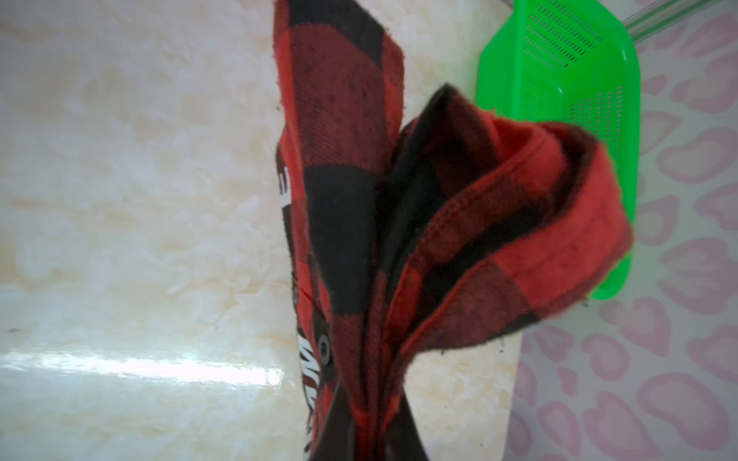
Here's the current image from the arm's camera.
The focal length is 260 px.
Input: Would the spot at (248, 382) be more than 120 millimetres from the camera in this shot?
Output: Yes
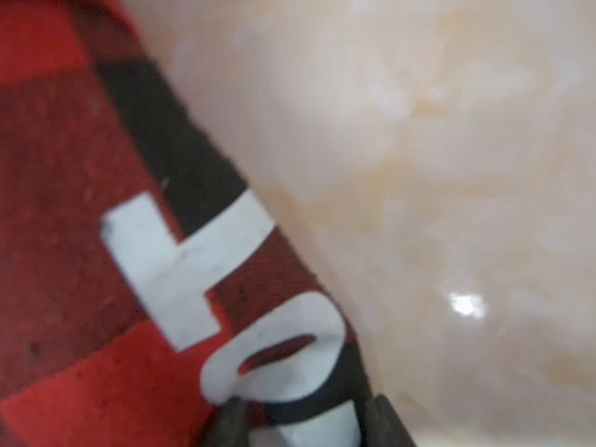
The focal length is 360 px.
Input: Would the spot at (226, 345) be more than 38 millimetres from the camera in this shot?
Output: Yes
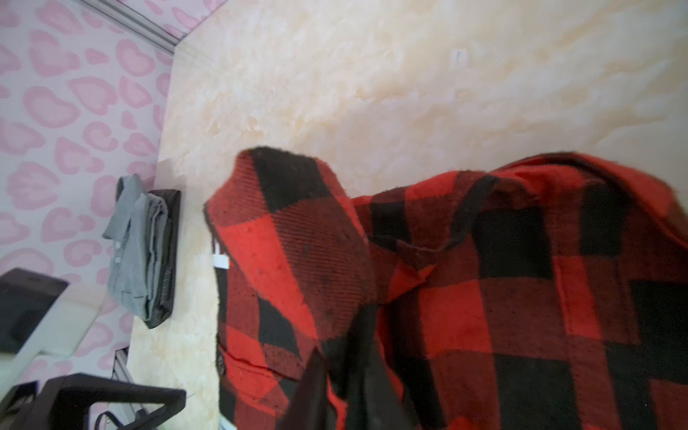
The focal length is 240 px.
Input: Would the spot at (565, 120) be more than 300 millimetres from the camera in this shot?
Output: No
